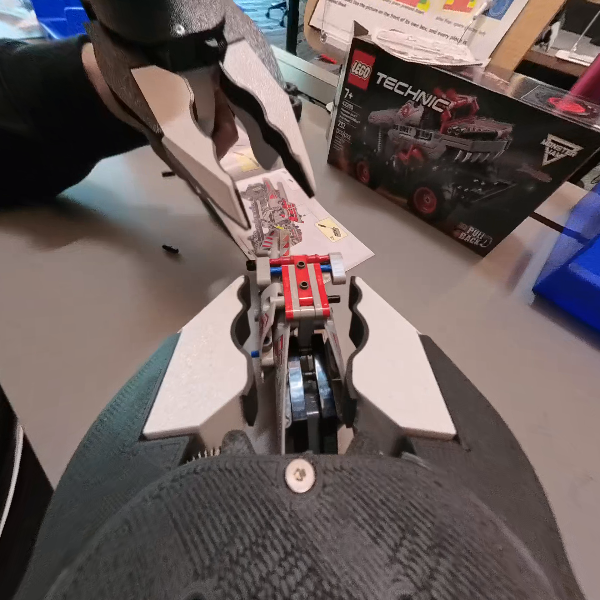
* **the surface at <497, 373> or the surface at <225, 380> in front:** the surface at <225, 380>
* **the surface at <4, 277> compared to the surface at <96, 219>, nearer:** the surface at <4, 277>
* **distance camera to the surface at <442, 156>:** 11.2 inches
